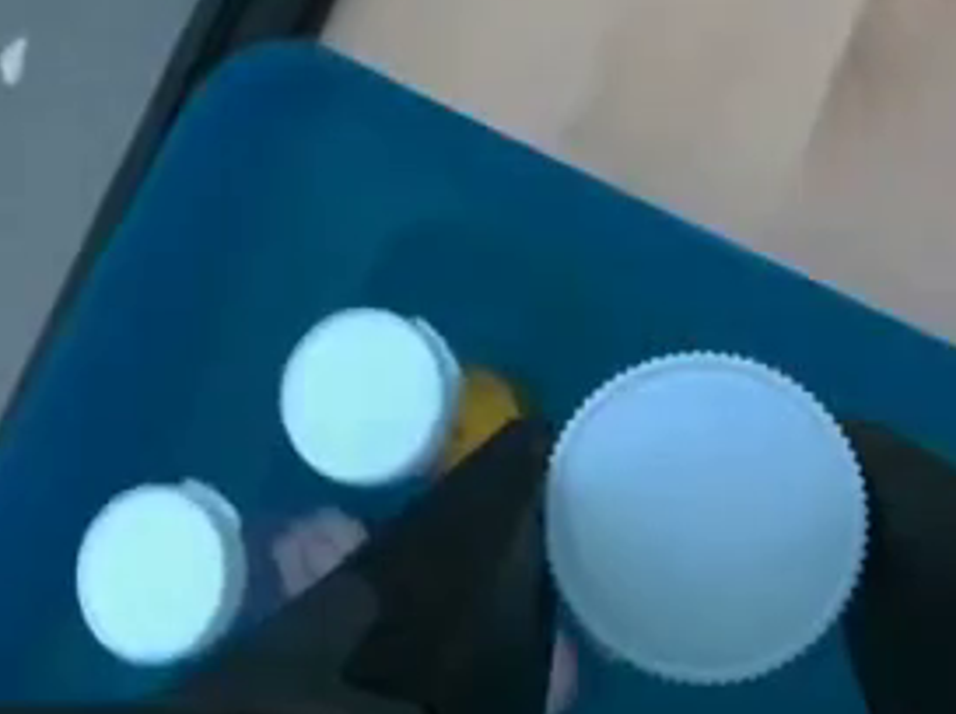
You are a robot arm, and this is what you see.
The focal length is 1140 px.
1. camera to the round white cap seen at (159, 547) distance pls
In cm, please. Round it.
17 centimetres
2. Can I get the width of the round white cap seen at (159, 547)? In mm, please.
26 millimetres
